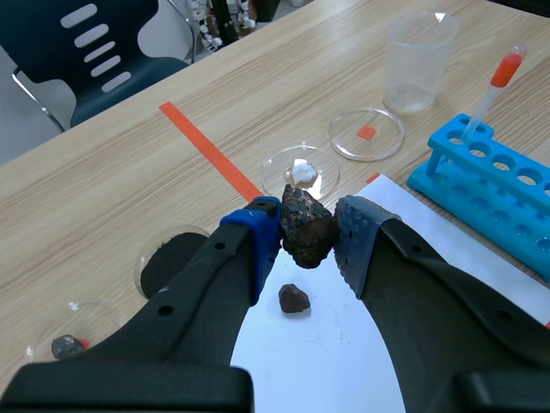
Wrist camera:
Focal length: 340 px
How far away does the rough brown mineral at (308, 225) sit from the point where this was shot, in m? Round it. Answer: About 0.14 m.
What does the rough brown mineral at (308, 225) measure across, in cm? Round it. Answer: About 3 cm.
